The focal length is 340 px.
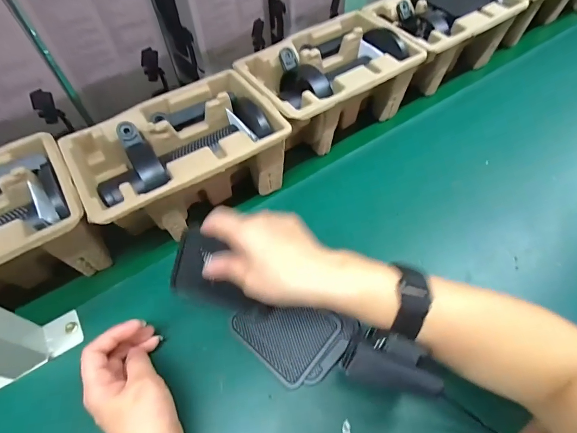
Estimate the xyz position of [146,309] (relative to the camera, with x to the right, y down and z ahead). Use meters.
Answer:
(-0.157, 0.103, 0.376)

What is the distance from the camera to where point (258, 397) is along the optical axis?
1.060 feet

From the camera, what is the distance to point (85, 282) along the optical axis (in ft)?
1.319

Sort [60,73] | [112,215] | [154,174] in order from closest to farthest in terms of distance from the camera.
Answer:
[112,215], [154,174], [60,73]

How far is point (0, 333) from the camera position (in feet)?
0.972

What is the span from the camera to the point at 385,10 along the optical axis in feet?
1.718

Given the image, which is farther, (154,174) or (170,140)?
(170,140)

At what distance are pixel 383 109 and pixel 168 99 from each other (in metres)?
0.312

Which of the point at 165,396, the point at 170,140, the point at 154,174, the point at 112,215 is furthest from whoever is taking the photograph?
the point at 170,140

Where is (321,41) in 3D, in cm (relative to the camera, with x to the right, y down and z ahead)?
(4.9, -26.2, 50.8)

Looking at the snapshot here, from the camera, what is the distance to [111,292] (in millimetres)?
392

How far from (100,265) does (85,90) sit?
0.265m

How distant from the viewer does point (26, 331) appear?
1.074 feet

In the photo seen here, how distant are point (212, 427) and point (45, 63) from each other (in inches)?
18.97

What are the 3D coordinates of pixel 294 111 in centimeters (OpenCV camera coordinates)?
(0.7, -12.2, 39.6)

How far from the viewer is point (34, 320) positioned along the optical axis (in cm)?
35.8

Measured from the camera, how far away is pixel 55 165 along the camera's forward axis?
35.7 centimetres

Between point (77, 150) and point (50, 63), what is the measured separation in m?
0.163

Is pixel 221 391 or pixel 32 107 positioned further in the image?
pixel 32 107

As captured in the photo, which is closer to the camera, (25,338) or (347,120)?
(25,338)

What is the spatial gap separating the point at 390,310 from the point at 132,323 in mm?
228

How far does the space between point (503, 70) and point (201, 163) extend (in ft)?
1.912

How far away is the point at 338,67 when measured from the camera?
50.9 centimetres
